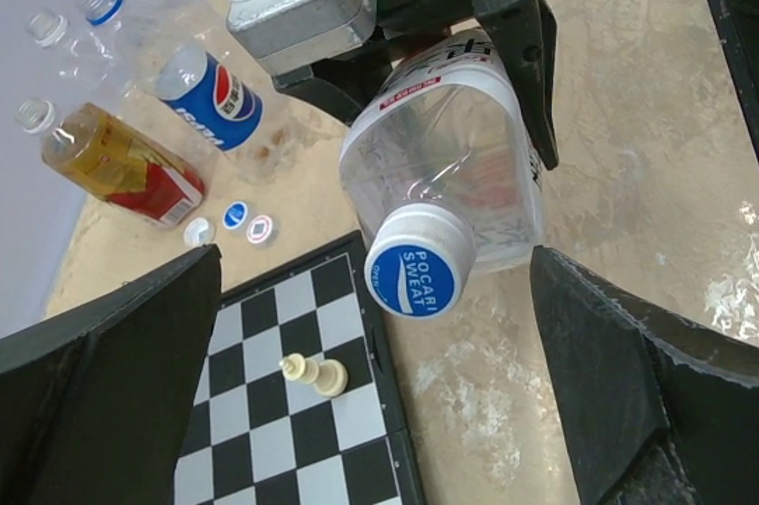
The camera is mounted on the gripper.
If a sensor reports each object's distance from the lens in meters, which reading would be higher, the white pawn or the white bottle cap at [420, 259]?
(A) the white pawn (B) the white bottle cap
(A)
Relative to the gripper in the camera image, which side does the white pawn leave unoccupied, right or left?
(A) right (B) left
(A)
